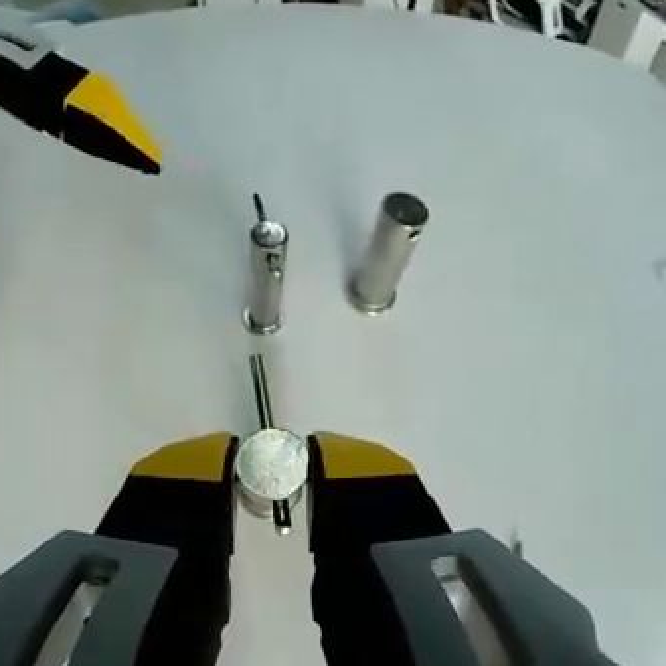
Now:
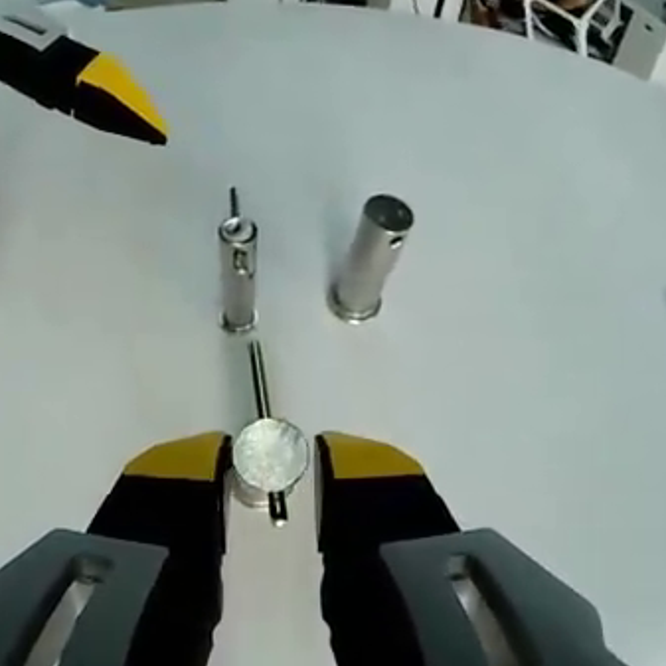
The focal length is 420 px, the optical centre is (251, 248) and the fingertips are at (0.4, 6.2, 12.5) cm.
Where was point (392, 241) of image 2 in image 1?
[410, 235]
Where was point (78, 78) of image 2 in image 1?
[65, 101]
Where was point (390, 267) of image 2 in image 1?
[406, 260]
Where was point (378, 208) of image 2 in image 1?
[396, 205]
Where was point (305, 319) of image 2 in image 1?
[323, 313]
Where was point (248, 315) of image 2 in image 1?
[273, 315]
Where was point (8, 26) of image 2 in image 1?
out of view
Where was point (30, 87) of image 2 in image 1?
[18, 108]
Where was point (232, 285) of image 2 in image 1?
[258, 286]
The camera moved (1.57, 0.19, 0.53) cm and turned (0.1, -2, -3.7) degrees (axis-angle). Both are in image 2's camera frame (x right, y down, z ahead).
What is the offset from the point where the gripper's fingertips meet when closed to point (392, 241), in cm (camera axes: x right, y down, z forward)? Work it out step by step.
Same point in image 1: (410, 235)
Lens distortion: too large to triangulate
Depth by eye ≈ 15.0 cm
Right of the camera ≈ 5.2 cm
Down from the camera ≈ -0.3 cm
From the fingertips = (right, down, depth) - fingertips = (5.2, -0.3, 15.0) - (0.4, 6.2, 12.5) = (4.8, -6.5, 2.5) cm
Is that point where the fingertips would close? no
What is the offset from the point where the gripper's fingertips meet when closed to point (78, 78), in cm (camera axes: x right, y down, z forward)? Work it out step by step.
Same point in image 1: (65, 101)
Lens distortion: too large to triangulate
Depth by eye ≈ 15.4 cm
Right of the camera ≈ -7.2 cm
Down from the camera ≈ -7.1 cm
From the fingertips = (right, down, depth) - fingertips = (-7.2, -7.1, 15.4) - (0.4, 6.2, 12.5) = (-7.6, -13.3, 2.9) cm
Is that point where the fingertips would close? no
